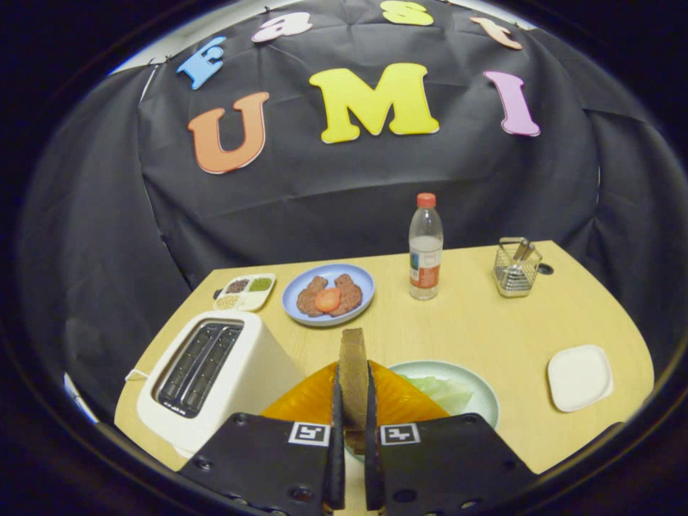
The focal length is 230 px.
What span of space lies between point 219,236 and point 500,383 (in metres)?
0.93

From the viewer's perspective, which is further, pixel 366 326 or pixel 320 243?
pixel 320 243

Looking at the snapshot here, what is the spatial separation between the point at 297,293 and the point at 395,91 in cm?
73.4

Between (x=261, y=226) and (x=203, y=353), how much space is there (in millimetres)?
621

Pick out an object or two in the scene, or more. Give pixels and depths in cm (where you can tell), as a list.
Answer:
- small divided dish [244, 293]: 56.3 cm
- pale green plate [477, 390]: 21.8 cm
- wire holder [517, 269]
- white toaster [216, 376]
- blue plate [363, 276]: 54.8 cm
- water bottle [426, 248]

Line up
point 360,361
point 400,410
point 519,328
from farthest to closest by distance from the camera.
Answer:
point 519,328 → point 360,361 → point 400,410

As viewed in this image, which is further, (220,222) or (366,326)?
(220,222)

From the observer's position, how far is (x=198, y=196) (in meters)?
0.69

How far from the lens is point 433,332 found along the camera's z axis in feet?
1.21

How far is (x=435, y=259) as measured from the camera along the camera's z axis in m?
0.41

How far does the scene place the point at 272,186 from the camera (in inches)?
27.42

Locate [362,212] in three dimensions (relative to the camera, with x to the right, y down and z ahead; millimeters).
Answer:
(59, -166, 719)

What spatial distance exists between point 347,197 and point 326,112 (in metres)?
0.33

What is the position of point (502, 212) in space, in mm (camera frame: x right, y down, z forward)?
(546, -187, 652)

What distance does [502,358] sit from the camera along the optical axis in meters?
0.27

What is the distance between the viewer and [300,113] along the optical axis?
0.58 metres

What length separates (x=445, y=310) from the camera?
415 millimetres
